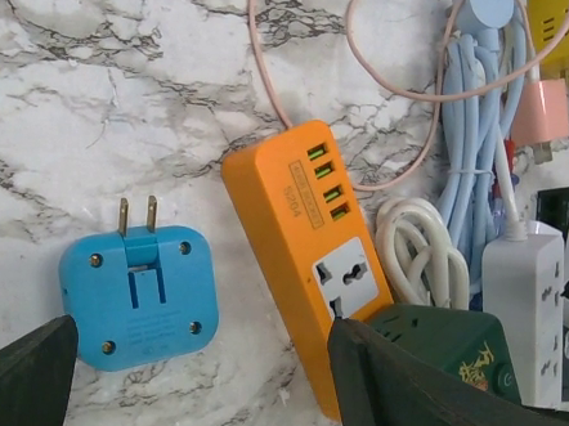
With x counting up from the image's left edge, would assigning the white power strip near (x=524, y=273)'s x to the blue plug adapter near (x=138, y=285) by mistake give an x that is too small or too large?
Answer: Too large
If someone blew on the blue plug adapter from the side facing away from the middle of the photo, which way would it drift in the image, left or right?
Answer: Right
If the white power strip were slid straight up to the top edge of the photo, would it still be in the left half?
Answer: No
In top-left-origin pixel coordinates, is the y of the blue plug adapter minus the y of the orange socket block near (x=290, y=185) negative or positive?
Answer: Positive
